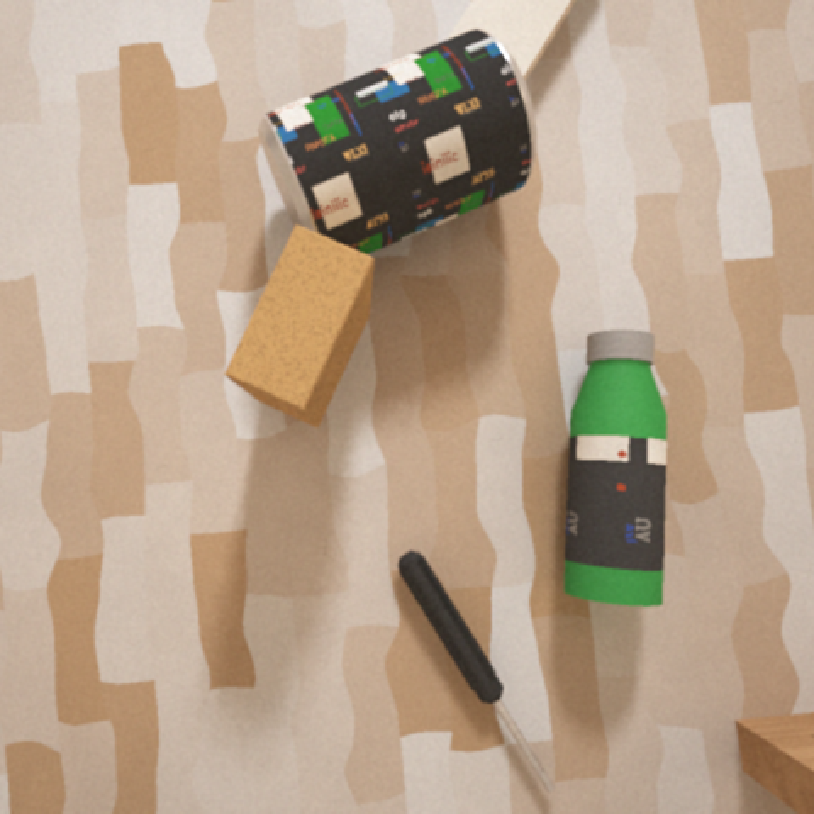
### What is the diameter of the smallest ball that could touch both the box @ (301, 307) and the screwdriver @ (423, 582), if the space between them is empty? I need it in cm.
Approximately 7.5 centimetres.

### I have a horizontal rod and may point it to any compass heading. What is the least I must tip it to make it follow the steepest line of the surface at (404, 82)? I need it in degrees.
Approximately 20 degrees.

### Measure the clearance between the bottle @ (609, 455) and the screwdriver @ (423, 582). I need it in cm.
Approximately 4.7 centimetres.

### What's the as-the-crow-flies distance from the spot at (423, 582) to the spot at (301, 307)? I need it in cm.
Approximately 14.7 centimetres.

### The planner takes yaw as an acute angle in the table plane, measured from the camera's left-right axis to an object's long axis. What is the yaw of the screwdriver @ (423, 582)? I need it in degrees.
Approximately 58 degrees.

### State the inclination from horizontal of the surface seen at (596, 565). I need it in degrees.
Approximately 41 degrees.

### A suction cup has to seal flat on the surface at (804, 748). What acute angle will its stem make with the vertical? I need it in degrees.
Approximately 90 degrees.

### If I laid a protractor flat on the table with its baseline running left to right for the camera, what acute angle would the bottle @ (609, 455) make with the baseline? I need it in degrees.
Approximately 86 degrees.

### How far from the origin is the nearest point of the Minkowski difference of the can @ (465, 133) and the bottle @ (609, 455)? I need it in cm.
Approximately 7.6 centimetres.

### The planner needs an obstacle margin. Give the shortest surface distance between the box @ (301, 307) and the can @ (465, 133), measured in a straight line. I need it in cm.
Approximately 0.4 centimetres.

